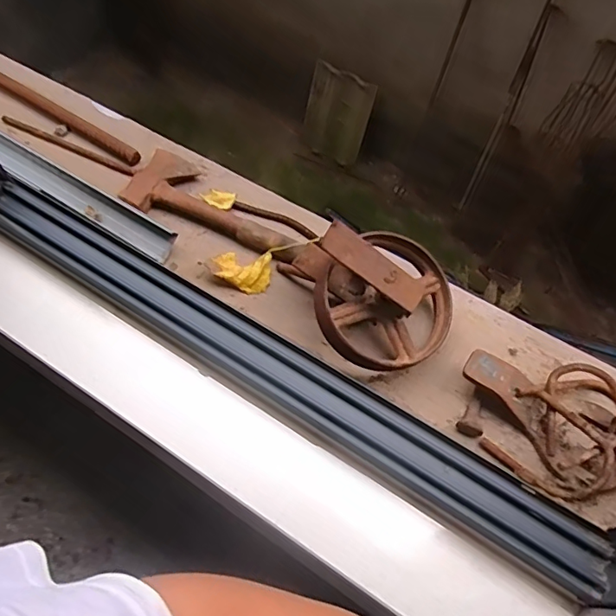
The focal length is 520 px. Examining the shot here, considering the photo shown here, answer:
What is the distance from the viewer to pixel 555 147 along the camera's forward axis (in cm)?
204.5

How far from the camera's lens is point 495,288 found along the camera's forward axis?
2.254m

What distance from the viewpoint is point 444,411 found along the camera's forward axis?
64.9cm

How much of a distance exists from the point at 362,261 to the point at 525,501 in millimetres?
333

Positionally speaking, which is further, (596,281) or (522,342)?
(596,281)

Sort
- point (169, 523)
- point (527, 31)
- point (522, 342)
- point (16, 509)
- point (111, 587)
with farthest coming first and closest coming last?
point (527, 31), point (169, 523), point (16, 509), point (522, 342), point (111, 587)

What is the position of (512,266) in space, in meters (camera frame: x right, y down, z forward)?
(0.934, -0.192, 2.364)

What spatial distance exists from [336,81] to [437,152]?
606 mm

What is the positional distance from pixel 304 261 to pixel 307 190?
1834 millimetres

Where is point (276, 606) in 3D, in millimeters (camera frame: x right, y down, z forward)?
(-21, 195, 339)

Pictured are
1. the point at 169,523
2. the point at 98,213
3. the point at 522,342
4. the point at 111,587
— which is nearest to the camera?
the point at 111,587

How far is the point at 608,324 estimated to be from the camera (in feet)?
7.359

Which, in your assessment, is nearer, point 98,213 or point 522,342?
point 522,342

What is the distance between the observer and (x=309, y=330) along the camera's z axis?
0.696 metres

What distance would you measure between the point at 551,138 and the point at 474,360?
1.716 meters

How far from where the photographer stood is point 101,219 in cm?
78.0

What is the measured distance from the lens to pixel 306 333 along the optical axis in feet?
2.274

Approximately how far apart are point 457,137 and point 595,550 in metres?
1.967

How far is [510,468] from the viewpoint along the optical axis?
605mm

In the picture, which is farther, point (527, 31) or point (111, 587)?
point (527, 31)

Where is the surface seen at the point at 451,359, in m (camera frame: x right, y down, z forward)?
(0.187, 0.067, 0.678)

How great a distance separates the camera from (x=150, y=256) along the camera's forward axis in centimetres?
73.5

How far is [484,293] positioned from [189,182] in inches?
68.73
